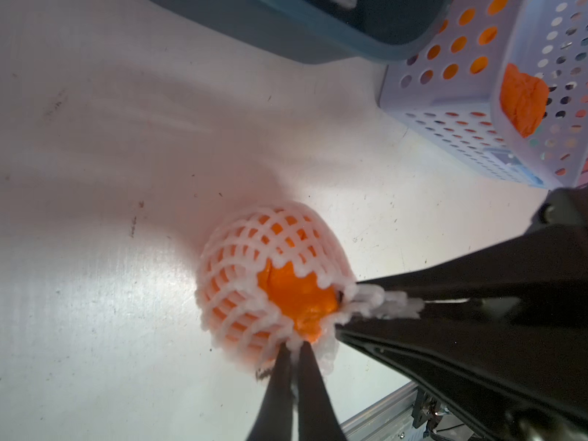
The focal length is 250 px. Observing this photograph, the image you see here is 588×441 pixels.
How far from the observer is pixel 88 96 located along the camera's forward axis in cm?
9.9

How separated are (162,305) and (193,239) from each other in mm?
39

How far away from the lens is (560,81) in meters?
0.277

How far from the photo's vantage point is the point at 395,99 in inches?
6.87

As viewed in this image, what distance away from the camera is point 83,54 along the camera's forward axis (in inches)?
3.74

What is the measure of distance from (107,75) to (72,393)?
0.468 ft

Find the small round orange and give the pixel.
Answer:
(294, 294)

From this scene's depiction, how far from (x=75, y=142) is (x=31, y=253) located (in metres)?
0.047

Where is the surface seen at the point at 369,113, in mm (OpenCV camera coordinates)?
(57, -76, 186)

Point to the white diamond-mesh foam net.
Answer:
(245,260)

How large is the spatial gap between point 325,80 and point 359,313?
13.2 cm

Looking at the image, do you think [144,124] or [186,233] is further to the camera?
[186,233]

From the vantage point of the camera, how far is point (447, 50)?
0.485 ft

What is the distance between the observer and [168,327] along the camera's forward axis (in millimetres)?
142

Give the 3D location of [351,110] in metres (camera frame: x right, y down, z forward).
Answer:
(0.041, -0.074, 0.175)

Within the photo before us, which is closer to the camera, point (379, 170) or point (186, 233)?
point (186, 233)

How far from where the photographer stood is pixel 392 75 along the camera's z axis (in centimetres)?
17.8

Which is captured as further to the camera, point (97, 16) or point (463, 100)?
point (463, 100)

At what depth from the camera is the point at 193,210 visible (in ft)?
0.434
